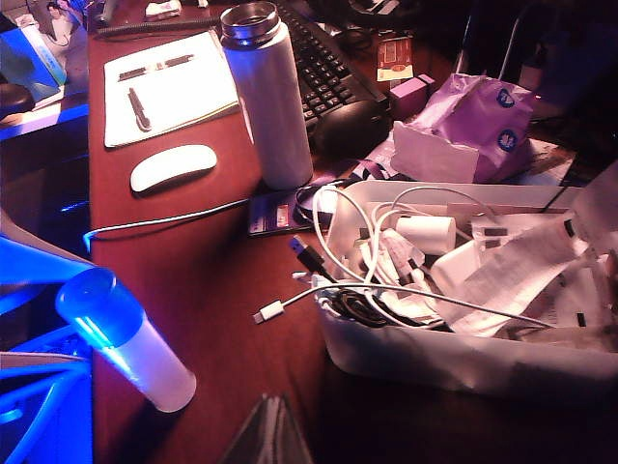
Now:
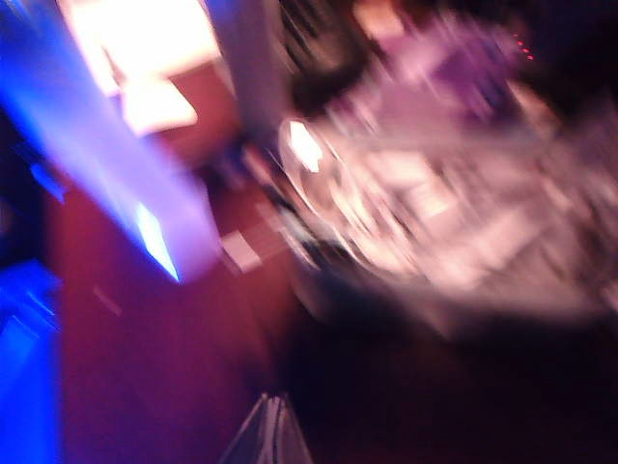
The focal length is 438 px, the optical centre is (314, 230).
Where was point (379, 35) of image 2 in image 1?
[397, 88]
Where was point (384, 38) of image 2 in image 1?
[402, 91]
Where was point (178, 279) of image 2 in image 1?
hidden
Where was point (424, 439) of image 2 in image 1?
out of view
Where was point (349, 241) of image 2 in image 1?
[368, 287]
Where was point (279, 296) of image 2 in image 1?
[298, 342]
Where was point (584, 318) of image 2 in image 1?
[613, 370]
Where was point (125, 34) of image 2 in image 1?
[154, 87]
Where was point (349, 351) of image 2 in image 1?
[369, 401]
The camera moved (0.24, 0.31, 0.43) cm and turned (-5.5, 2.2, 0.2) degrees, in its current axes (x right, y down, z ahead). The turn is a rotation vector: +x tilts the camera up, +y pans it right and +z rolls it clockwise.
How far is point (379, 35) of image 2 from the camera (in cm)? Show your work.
Same point in image 1: (397, 88)
Lens distortion: small
Without the rotation = (397, 88) rotated by (5.5, -2.2, -0.2) degrees = (382, 41)
Parallax in y = 41 − 35 = 6 px, too small to triangulate
Depth by eye ≈ 55.2 cm
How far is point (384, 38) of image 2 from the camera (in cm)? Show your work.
Same point in image 1: (402, 91)
Lens distortion: small
Without the rotation = (402, 91) rotated by (5.5, -2.2, -0.2) degrees = (387, 44)
Parallax in y = 44 − 38 = 6 px, too small to triangulate
Depth by eye ≈ 54.8 cm
